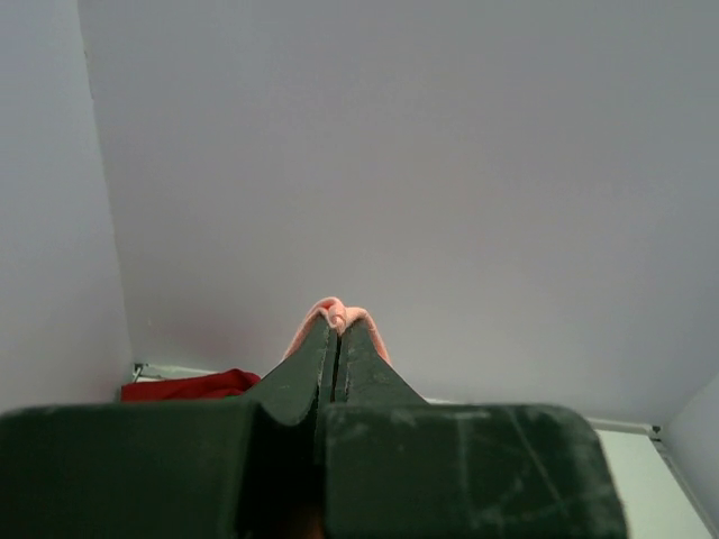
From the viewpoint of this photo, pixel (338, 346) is 4 inches away.
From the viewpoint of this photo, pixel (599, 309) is 32 inches away.
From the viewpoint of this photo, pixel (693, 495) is 35 inches away.
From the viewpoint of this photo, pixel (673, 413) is 39 inches away.
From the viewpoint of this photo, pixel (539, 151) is 25 inches away.
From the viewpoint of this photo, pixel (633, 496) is 33 inches away.
